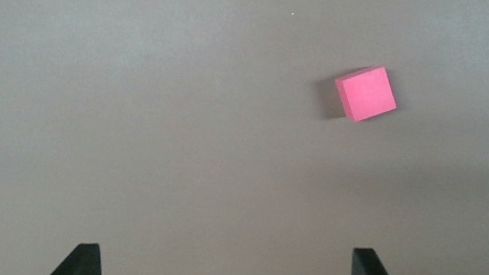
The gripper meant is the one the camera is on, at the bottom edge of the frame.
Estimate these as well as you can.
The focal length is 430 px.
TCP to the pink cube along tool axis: 417mm
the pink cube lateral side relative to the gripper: Right
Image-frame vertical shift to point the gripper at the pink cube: Up
